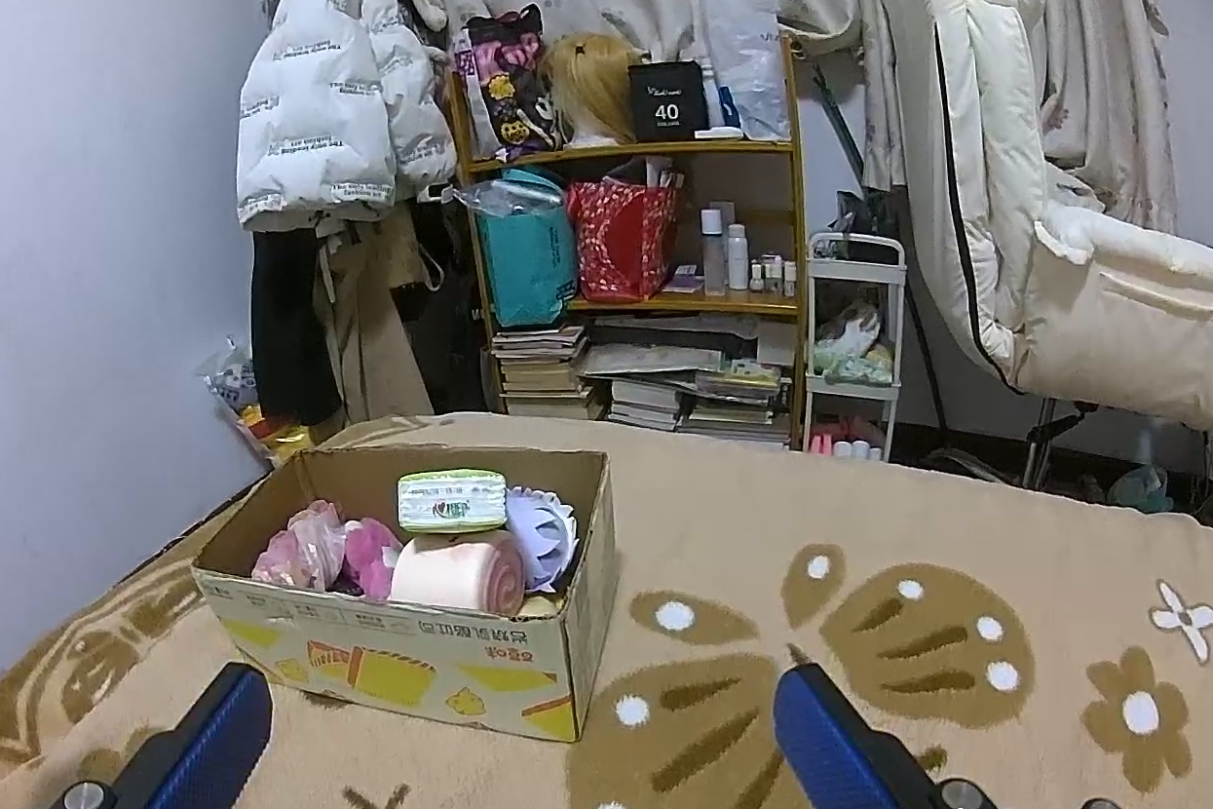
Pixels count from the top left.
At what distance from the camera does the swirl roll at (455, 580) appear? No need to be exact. 29 centimetres
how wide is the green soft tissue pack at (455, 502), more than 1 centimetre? Yes
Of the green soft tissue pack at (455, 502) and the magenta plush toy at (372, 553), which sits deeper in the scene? The magenta plush toy
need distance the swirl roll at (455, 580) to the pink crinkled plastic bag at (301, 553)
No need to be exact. 15 centimetres
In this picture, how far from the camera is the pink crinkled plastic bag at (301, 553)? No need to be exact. 39 centimetres
